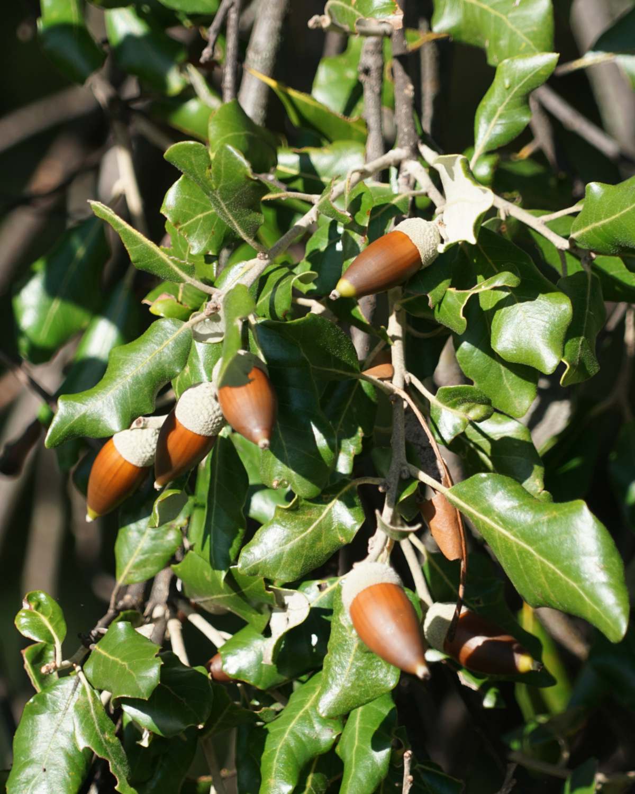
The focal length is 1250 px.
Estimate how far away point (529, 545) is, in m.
0.305
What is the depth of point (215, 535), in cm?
34.6
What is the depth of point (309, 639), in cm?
35.5
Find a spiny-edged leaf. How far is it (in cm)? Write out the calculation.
Pixel: (549, 550)
Endpoints: (465, 480), (627, 615)
Size in the image = √((627 - 465)² + (615 - 480)²) = 211 px
Physical size ≈ 5.0 cm
Distance from the camera = focal length · physical size / size in the image = 1250 · 5.0 / 211 = 29.6 cm
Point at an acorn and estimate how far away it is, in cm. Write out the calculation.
Pixel: (385, 616)
Endpoints: (355, 565), (420, 677)
Size in the image = √((420 - 355)² + (677 - 565)²) = 129 px
Physical size ≈ 3.1 cm
Distance from the camera = focal length · physical size / size in the image = 1250 · 3.1 / 129 = 30.0 cm
